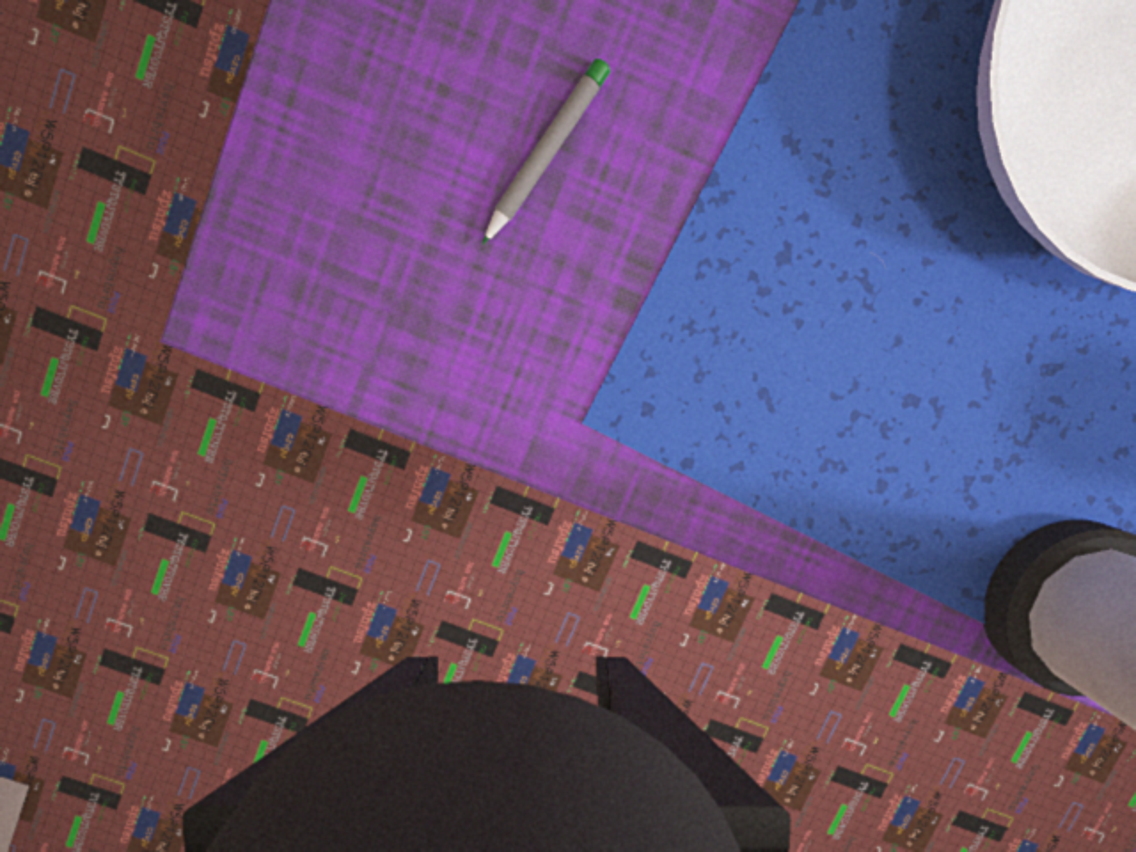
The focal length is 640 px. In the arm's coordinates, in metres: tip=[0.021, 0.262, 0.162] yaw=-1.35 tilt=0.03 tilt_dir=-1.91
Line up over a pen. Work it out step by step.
Pen: at (549, 146)
Spot straight below the gripper: (532, 484)
Gap right in the picture ≈ 0.008 m
Gap up in the picture ≈ 0.159 m
Picture right, in the arm's axes = (cos(yaw), sin(yaw)) = (cos(-1.35), sin(-1.35)) = (0.219, -0.976)
Picture up, in the arm's axes = (-sin(yaw), cos(yaw)) = (0.976, 0.219)
Move = gap right × picture right + gap up × picture up = 0.008 × (0.219, -0.976) + 0.159 × (0.976, 0.219) = (0.157, 0.027) m
Target = tip + move = (0.021, 0.262) + (0.157, 0.027) = (0.178, 0.289) m
Distance to move = √(0.157² + 0.027²) = 0.159 m
Lined up already (within 0.02 m)? 0.159 ≥ 0.02, so no
